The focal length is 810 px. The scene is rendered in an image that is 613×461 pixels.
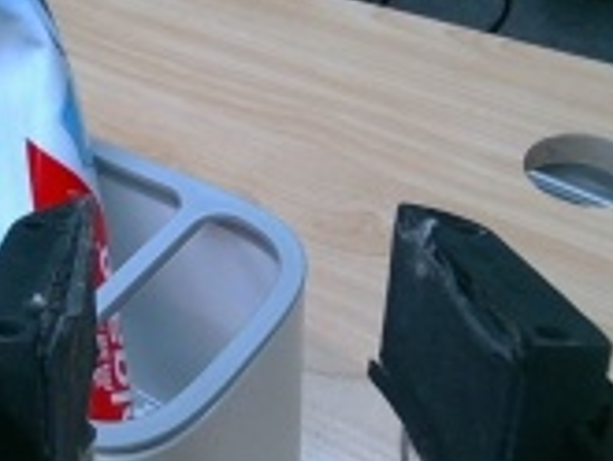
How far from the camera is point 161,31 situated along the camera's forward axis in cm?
47.8

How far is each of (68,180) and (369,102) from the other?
0.246 m

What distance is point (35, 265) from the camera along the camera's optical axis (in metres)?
0.085

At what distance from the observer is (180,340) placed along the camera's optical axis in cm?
22.7

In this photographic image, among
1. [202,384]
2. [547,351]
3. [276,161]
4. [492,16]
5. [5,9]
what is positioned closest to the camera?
[547,351]

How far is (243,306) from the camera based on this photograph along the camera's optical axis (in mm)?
216

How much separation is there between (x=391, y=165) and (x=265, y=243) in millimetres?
199

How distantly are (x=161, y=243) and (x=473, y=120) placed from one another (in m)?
0.250

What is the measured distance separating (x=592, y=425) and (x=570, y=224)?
0.290 metres

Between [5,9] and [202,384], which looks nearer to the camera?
[202,384]

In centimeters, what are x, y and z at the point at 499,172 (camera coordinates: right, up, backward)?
(8.5, 2.6, -38.1)

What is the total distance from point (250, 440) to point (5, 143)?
0.313 ft

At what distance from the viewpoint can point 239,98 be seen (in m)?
0.427

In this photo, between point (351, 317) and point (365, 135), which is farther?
point (365, 135)

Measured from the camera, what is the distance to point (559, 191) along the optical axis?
388 mm

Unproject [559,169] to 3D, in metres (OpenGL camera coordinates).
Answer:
(0.118, 0.029, -0.408)

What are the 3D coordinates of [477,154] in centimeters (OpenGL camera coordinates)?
(7.7, 3.5, -39.0)

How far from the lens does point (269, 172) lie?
384 millimetres

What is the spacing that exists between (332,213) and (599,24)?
1469mm

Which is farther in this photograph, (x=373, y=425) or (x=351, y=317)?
(x=351, y=317)

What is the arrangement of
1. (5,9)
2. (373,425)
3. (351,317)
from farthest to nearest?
(351,317), (373,425), (5,9)

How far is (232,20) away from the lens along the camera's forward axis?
48.1 cm

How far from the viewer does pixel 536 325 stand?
0.258 feet
